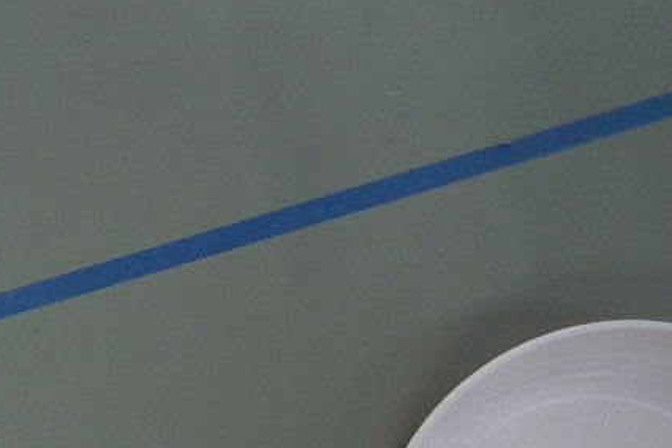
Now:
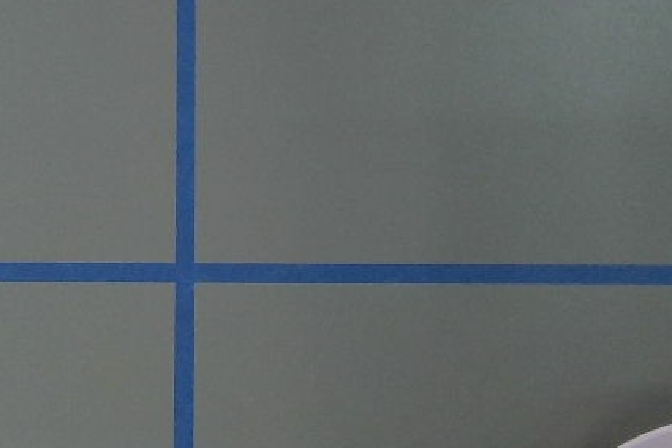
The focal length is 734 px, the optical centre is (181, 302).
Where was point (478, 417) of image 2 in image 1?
[276, 411]
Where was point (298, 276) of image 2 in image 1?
[13, 306]
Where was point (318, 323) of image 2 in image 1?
[54, 357]
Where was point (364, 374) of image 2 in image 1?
[127, 401]
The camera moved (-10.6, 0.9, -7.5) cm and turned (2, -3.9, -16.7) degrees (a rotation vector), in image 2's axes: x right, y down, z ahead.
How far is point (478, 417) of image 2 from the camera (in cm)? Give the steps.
In image 1: (276, 411)
Lens distortion: small
Without the rotation = (276, 411) rotated by (-2, 3.9, 16.7) degrees = (288, 469)
Disparity in x = 288 - 478 = -190 px
Pixels from centre = 288 - 181 = 107 px
Depth = (focal length * move right - pixels from centre * move ahead) / disparity = (734 * (-10.6) - 107 * (-7.5)) / (-190) = (-7780.4 - (-802.5)) / (-190) = -6977.9 / (-190) = 36.7 cm
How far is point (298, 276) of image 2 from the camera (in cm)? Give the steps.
In image 1: (13, 306)
Lens distortion: small
Without the rotation = (13, 306) rotated by (-2, 3.9, 16.7) degrees = (66, 290)
Disparity in x = 66 - 298 = -232 px
Pixels from centre = 66 - 181 = -115 px
Depth = (focal length * move right - pixels from centre * move ahead) / disparity = (734 * (-10.6) - (-115) * (-7.5)) / (-232) = (-7780.4 - 862.5) / (-232) = -8642.9 / (-232) = 37.3 cm
